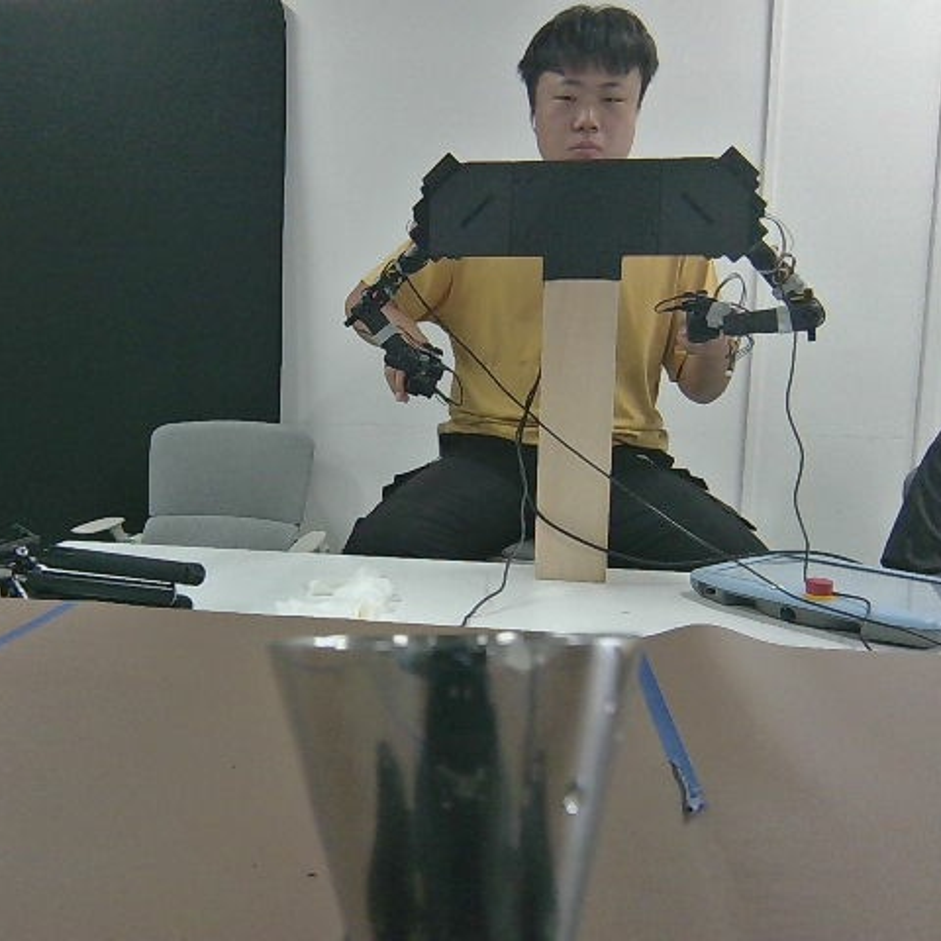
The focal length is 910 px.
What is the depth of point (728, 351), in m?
1.576
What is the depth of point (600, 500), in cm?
120.3
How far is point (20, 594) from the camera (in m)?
0.848
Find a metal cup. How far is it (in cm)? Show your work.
Location: (457, 749)
Edges: (308, 786), (604, 786)
Size in the image = 604 - 308 = 296 px
True size ≈ 6.5 cm
Distance from the camera = focal length × true size / size in the image = 910 × 6.5 / 296 = 20.0 cm
